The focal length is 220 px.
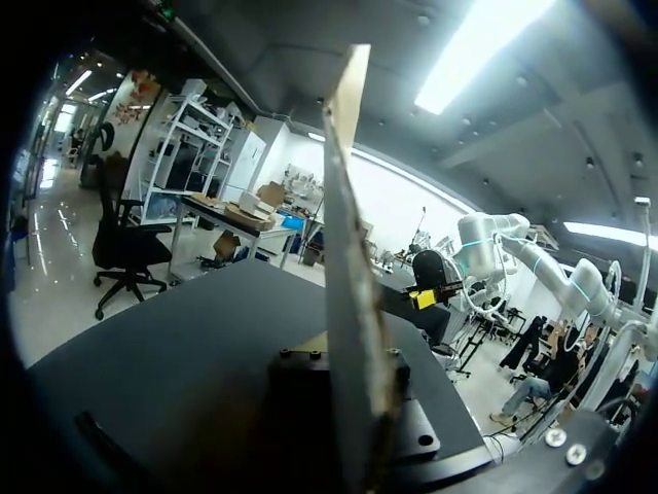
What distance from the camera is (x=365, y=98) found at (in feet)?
10.243

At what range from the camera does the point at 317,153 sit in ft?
15.116

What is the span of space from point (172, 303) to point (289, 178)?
15.691 ft

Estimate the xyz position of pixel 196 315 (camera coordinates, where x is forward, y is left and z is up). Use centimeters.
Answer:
(33.6, 26.9, -11.6)

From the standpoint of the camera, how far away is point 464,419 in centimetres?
29.9

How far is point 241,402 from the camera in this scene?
21.5 cm

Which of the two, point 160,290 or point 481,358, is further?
point 481,358

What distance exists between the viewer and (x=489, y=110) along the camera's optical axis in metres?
1.892

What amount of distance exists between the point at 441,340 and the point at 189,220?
3.537m

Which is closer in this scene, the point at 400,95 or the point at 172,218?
the point at 172,218

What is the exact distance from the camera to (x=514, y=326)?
3964 millimetres

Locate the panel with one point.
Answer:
(350, 258)

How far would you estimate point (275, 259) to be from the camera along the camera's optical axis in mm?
3420

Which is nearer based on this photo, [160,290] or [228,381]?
[228,381]

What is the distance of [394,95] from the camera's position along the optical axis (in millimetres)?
2699

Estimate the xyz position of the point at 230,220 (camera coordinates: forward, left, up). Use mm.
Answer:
(1298, 713, 223)

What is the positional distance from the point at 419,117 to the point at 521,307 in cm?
513.6

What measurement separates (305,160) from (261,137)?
116.9 cm
